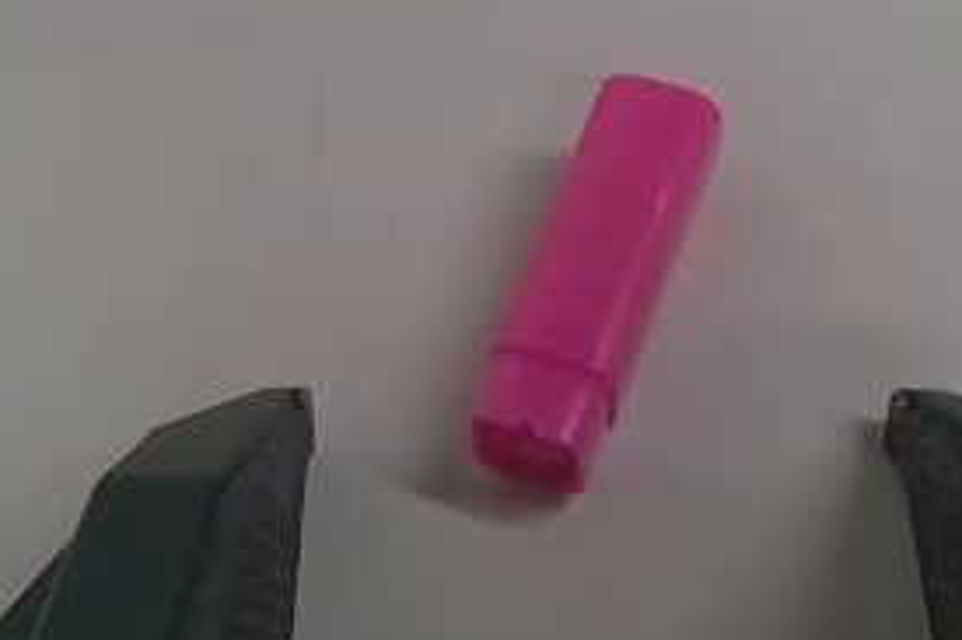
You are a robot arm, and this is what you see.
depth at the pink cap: 98 millimetres
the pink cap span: 34 millimetres
